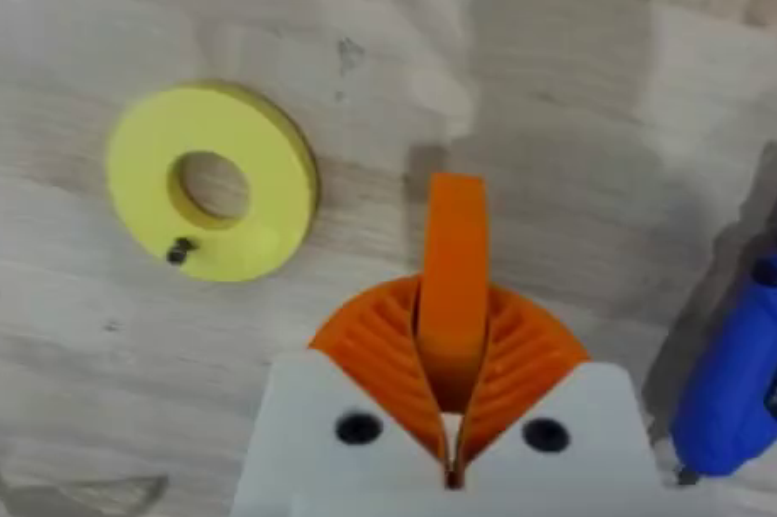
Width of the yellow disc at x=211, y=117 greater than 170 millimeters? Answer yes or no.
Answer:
no
